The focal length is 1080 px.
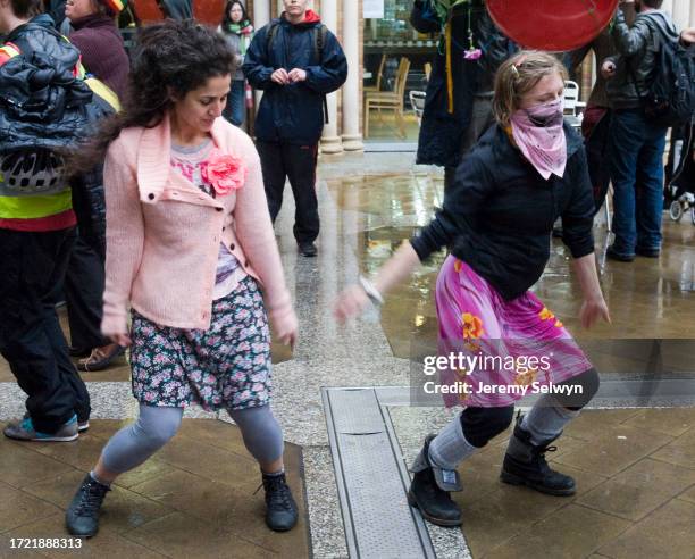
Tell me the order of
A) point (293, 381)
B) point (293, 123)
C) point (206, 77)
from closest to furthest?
point (206, 77) < point (293, 381) < point (293, 123)

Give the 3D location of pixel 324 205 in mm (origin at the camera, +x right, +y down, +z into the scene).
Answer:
(-222, -709, 10289)

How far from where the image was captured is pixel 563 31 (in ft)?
16.9

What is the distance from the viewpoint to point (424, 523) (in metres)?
3.84

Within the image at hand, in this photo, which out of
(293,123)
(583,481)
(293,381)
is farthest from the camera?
(293,123)

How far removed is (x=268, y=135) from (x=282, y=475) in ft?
14.6

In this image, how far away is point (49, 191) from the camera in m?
4.15

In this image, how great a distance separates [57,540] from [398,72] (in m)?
11.5

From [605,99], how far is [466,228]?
4867mm

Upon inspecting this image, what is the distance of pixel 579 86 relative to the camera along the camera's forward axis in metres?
14.1

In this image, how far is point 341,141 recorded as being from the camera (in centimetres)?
1388

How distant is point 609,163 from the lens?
8109 mm

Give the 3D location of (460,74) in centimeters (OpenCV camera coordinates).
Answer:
(75, -137, 721)

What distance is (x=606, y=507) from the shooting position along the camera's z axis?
3951mm

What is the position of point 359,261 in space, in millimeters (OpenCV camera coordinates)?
(88, -129, 7926)

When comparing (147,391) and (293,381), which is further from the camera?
(293,381)

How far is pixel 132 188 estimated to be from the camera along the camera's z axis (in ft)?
11.3

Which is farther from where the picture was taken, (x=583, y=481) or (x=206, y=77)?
(x=583, y=481)

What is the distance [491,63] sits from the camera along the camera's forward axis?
23.0 feet

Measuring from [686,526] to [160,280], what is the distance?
6.62ft

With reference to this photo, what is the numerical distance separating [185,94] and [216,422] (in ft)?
5.82

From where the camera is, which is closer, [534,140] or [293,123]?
[534,140]

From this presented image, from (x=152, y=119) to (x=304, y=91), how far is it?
176 inches
